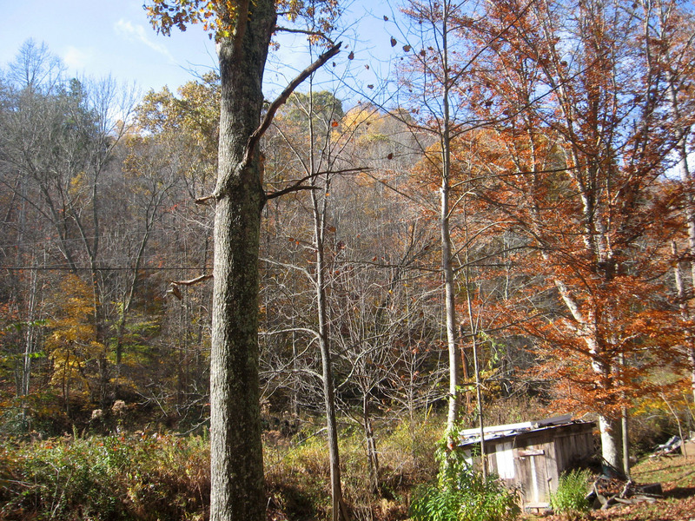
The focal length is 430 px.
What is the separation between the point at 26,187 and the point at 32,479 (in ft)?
59.1

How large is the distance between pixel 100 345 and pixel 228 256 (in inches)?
584

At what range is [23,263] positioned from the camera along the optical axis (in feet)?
57.2

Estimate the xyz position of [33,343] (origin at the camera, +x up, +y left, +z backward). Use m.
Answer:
(-2.99, 11.31, -15.59)

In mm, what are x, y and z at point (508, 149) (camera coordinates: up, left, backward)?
(2525, -3673, -9867)

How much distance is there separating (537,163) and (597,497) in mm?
7110

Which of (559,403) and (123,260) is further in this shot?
(123,260)

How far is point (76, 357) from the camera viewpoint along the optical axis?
1570 centimetres

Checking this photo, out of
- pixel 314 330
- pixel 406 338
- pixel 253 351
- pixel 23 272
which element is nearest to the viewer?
pixel 253 351

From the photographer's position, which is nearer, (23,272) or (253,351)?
(253,351)

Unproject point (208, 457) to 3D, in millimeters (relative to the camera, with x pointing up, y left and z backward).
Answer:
(-4034, 2841, -8875)

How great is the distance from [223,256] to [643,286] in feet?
26.2

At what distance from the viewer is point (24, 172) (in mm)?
18938

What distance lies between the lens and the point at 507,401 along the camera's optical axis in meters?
15.3

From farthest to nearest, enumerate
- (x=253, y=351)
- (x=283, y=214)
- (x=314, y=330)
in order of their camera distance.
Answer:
1. (x=283, y=214)
2. (x=314, y=330)
3. (x=253, y=351)

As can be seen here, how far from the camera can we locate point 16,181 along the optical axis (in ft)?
65.6

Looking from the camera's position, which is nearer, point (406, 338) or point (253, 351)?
point (253, 351)

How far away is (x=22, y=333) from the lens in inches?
617

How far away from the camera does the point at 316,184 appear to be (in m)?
9.35

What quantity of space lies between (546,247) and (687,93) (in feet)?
26.1

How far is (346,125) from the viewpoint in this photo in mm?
8312

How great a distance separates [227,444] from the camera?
3098mm

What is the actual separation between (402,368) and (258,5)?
355 inches
